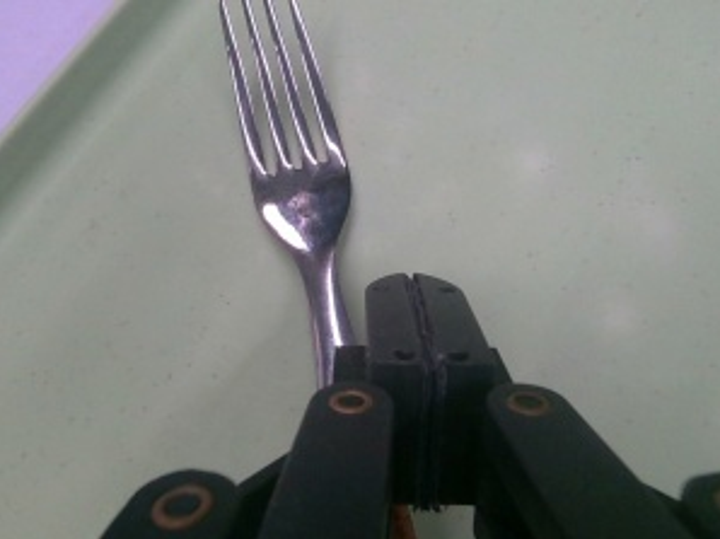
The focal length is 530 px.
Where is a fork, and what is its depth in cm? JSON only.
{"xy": [300, 177], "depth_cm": 13.2}
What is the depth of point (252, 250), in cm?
12.8
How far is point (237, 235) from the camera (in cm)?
13.0
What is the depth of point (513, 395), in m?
0.07
